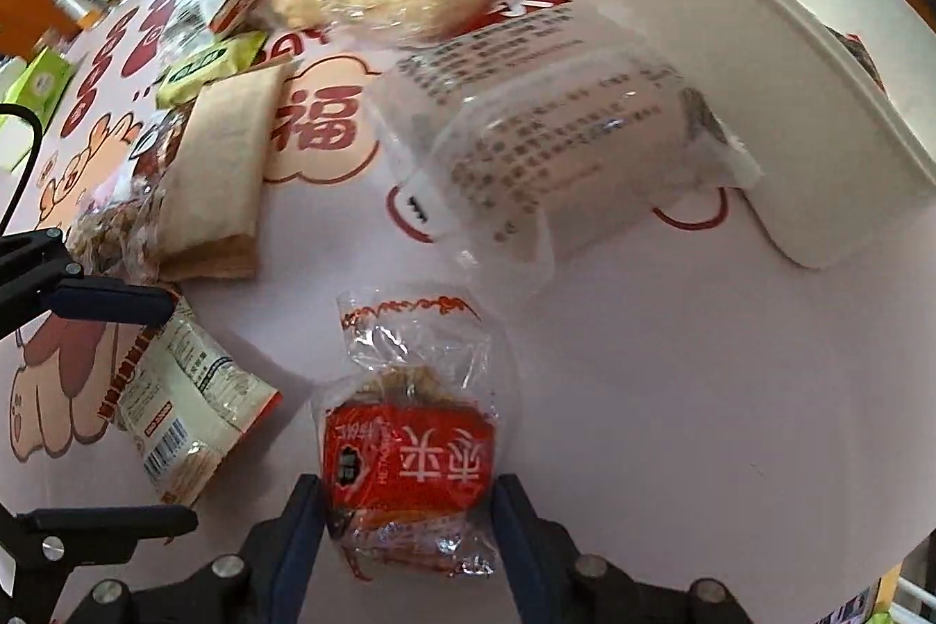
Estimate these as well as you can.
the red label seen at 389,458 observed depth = 11 centimetres
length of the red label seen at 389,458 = 5 centimetres
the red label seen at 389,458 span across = 3 centimetres
